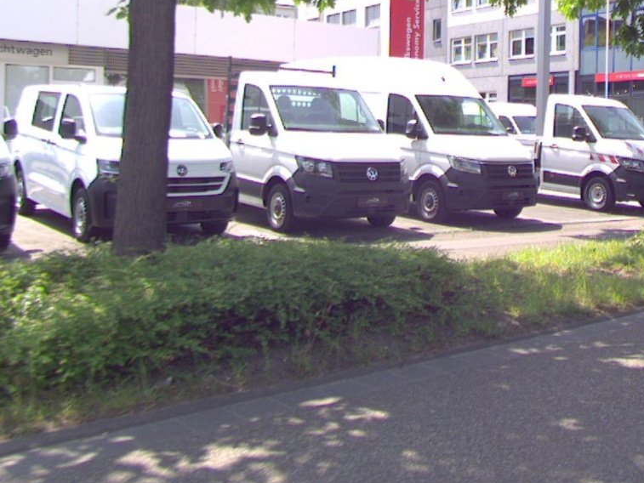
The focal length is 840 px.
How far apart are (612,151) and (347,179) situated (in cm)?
704

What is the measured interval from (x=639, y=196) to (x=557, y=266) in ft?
24.8

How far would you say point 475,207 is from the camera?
13.5 metres

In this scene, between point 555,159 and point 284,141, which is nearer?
point 284,141

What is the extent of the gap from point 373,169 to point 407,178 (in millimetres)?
1062

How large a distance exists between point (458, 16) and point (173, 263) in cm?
5104

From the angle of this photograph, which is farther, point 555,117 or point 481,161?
point 555,117

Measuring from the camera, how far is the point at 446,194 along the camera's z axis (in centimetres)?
1363

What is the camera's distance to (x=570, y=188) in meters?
17.1

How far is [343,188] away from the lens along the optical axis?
11.7 metres

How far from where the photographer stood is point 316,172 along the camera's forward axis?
11.9m

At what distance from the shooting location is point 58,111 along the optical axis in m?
12.1

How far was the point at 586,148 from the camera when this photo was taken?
655 inches

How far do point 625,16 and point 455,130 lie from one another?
4.06 m

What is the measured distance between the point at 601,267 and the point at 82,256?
215 inches

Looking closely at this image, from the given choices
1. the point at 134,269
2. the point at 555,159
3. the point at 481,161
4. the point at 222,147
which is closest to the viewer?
the point at 134,269

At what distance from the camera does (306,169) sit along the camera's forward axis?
468 inches

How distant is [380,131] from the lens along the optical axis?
12.9 metres

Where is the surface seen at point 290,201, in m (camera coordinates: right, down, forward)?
(-0.41, -0.55, 12.04)

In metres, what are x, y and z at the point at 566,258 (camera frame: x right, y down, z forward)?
(2.80, 0.20, 9.50)

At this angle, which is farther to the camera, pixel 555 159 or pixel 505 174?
pixel 555 159

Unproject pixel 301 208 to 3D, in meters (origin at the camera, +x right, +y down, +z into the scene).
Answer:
(-0.25, -0.44, 11.84)

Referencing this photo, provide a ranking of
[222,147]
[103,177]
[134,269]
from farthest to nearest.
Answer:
[222,147] > [103,177] > [134,269]
